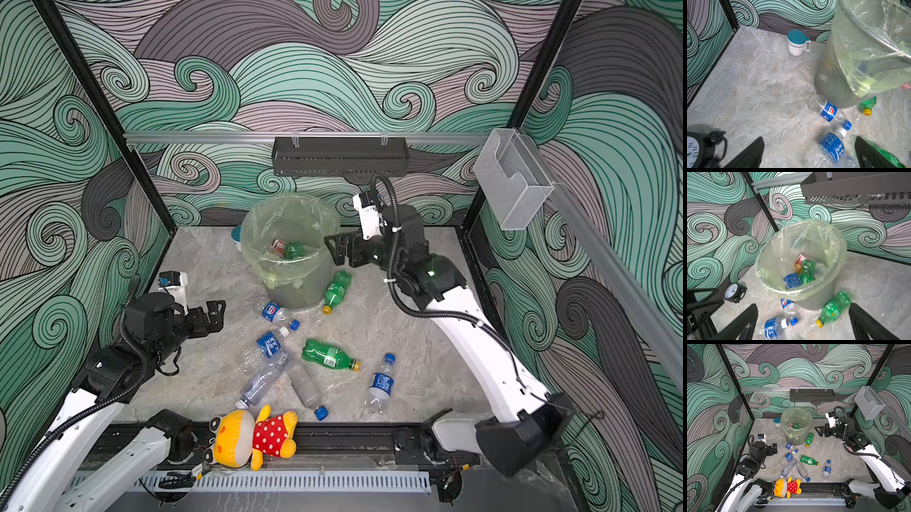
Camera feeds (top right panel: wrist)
The remaining forward travel before the fingers are even with the white-capped bottle at 832,146 is 10.3 centimeters.
The sideways correction needed to align the end effector with the white-capped bottle at 832,146 is 6.7 centimeters right.
The tool-frame vertical offset from the gripper line to the white-capped bottle at 832,146 comes out to 17.1 centimeters down.
